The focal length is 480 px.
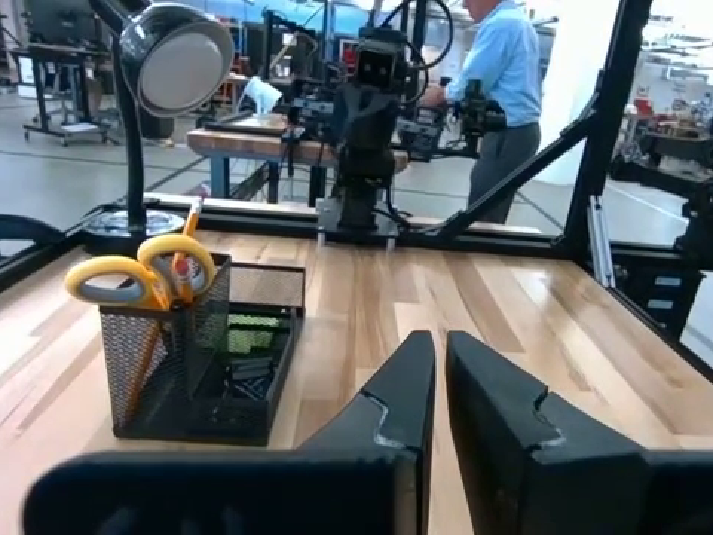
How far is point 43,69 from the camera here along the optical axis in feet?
17.022

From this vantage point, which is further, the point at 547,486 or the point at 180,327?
the point at 180,327

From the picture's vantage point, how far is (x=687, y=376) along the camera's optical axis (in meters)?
0.464

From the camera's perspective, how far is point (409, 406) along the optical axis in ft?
0.225

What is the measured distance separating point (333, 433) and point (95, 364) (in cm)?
42.8

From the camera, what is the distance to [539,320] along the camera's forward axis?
564mm

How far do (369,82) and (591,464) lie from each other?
0.606 m

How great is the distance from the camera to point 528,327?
0.545m

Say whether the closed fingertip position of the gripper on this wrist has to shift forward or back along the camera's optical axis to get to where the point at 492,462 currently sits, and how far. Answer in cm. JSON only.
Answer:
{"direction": "back", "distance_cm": 3.7}

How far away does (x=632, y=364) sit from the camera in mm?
480

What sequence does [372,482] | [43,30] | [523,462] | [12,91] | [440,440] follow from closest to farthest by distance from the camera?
[372,482] < [523,462] < [440,440] < [43,30] < [12,91]

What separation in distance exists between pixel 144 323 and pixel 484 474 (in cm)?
28.7

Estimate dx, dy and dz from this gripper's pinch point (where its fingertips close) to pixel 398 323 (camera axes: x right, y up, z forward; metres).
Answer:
(0.027, -0.042, 0.428)

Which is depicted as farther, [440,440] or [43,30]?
[43,30]

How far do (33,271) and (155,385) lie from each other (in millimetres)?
346

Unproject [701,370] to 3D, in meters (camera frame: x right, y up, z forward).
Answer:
(0.371, -0.111, 0.477)

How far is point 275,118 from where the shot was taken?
7.863ft

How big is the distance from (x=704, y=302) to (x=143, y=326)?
11.784 ft

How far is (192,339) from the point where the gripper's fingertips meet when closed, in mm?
261

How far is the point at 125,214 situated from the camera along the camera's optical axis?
28.46 inches

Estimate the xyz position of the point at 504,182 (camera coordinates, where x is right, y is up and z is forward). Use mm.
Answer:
(235, 135, 744)

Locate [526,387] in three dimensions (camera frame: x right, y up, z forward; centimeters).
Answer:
(2.7, -1.9, 7.4)

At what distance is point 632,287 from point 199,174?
3849mm

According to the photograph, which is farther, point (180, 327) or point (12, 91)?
point (12, 91)

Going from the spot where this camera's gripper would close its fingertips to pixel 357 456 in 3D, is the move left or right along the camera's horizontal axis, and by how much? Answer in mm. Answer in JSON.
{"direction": "left", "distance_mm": 21}

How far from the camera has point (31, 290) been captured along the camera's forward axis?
0.546 m

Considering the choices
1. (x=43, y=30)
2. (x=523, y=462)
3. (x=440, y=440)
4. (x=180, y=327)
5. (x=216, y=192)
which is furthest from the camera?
(x=43, y=30)
